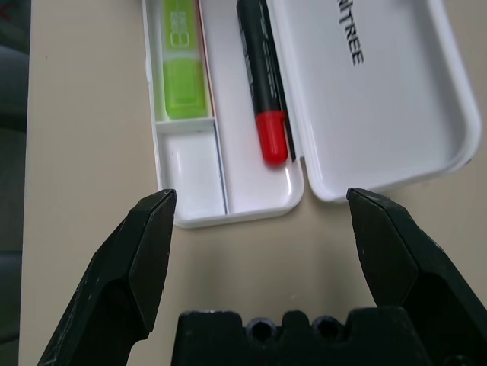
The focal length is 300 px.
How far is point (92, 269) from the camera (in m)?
0.07
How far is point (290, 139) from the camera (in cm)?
19.2
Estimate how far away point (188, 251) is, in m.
0.17
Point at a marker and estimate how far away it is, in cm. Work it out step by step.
Location: (261, 60)
Endpoints: (250, 84), (280, 79)
Apparent span = sqrt((280 - 250)**2 + (84 - 79)**2) = 30 px
True span ~ 2.0 cm
Depth = focal length * true span / apparent span = 300 * 2.0 / 30 = 20.0 cm
